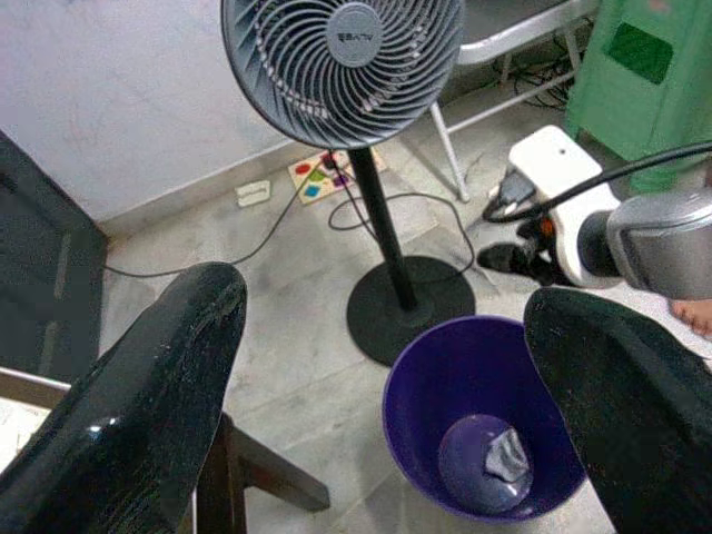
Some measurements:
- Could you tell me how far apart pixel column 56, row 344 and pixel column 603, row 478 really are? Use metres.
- 1.179 m
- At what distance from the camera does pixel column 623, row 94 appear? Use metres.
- 0.980 m
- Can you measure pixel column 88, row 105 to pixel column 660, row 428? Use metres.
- 1.371 m
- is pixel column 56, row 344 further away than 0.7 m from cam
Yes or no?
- yes
